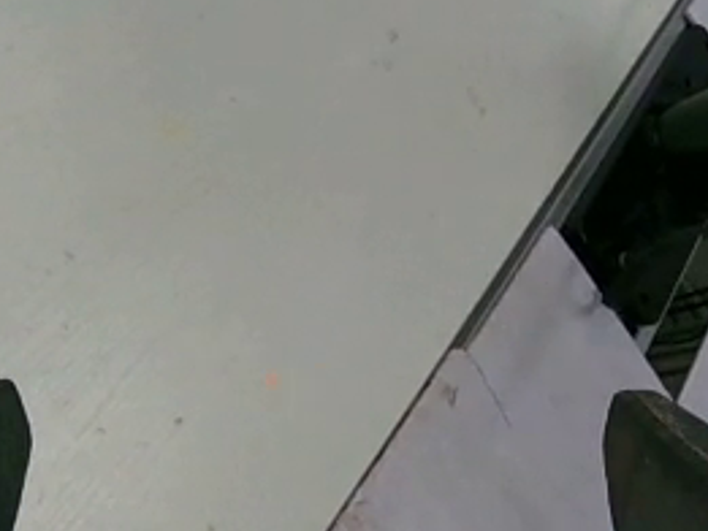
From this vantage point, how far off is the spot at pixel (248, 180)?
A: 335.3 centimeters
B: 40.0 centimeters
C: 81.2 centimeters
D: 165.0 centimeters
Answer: B
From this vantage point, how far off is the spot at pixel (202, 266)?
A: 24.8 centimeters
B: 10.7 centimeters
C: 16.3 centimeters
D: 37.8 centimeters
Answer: D
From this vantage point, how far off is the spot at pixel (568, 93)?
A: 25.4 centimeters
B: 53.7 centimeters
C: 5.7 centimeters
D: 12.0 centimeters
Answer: B
